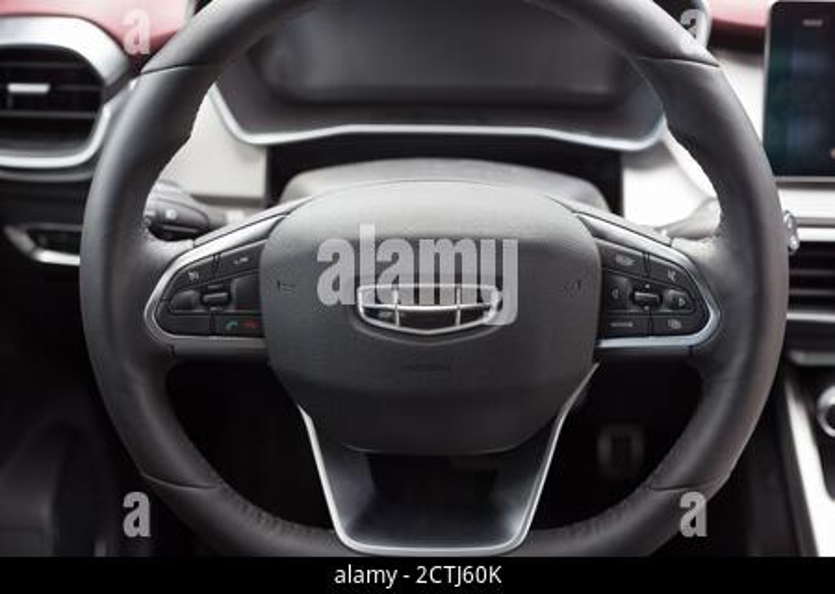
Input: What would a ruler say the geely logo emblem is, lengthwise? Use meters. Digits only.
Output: 0.075
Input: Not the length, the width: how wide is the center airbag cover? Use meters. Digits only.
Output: 0.176
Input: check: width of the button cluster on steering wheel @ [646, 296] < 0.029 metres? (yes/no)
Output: no
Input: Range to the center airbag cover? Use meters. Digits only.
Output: 0.864
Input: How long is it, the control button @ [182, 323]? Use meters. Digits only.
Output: 0.030
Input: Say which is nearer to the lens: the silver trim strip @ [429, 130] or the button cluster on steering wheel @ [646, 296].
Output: button cluster on steering wheel
